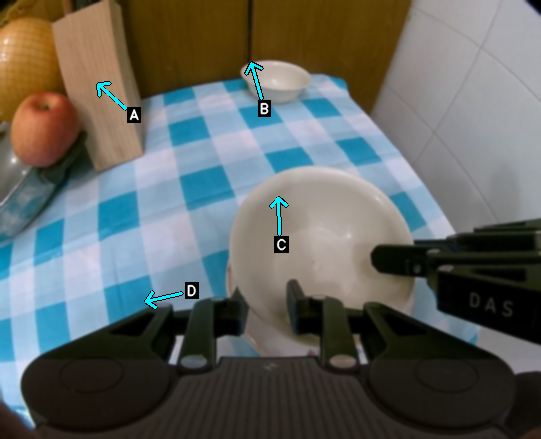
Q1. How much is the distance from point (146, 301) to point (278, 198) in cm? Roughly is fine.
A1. 16

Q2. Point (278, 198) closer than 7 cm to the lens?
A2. No

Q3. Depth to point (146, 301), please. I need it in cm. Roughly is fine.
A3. 21

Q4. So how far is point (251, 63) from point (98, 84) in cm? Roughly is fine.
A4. 27

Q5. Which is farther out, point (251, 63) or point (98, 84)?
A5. point (251, 63)

